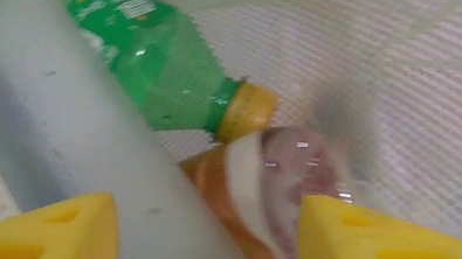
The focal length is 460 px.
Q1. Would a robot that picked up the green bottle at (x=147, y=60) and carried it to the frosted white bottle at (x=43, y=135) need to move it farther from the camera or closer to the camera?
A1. Closer.

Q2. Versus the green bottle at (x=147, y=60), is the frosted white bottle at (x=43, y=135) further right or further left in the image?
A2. Left.

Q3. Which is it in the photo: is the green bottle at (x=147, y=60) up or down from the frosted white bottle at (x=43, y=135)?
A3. Up.

